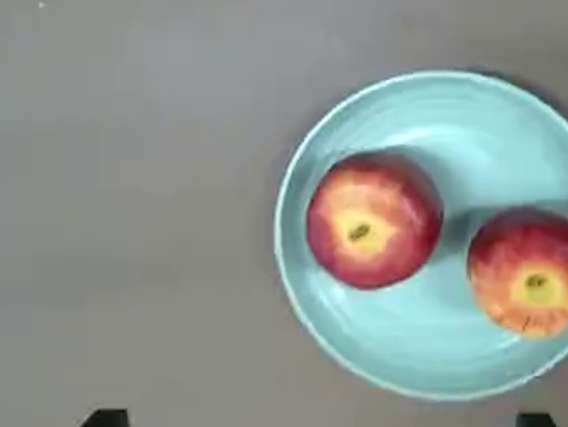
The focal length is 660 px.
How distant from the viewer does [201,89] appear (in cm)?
43.0

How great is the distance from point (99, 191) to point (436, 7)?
0.839ft

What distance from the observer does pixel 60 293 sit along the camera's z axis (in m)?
0.499

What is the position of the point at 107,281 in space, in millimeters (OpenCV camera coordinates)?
(-123, 48, 484)

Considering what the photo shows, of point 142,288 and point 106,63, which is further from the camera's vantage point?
point 142,288

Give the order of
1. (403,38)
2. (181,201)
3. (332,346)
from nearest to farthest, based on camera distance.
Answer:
(403,38)
(332,346)
(181,201)

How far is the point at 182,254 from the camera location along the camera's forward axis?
0.462 meters

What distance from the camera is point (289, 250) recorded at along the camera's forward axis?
41.6 cm

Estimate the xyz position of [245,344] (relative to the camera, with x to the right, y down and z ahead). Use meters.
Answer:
(-0.025, 0.091, 0.463)

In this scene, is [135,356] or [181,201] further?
[135,356]

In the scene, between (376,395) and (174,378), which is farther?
(174,378)

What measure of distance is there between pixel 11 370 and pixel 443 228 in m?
0.349

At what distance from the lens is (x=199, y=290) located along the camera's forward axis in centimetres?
46.4

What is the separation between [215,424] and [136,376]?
67mm

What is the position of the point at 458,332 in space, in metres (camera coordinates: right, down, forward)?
(0.110, 0.075, 0.406)

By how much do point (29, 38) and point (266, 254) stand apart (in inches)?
8.38

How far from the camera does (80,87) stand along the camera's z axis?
45.5 cm

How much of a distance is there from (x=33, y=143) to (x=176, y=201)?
0.110 m

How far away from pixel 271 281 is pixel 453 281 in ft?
0.399

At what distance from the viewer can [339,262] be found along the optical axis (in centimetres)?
35.7

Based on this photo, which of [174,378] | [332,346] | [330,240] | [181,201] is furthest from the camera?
[174,378]

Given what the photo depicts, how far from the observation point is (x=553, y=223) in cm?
33.6

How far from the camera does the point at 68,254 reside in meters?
0.489
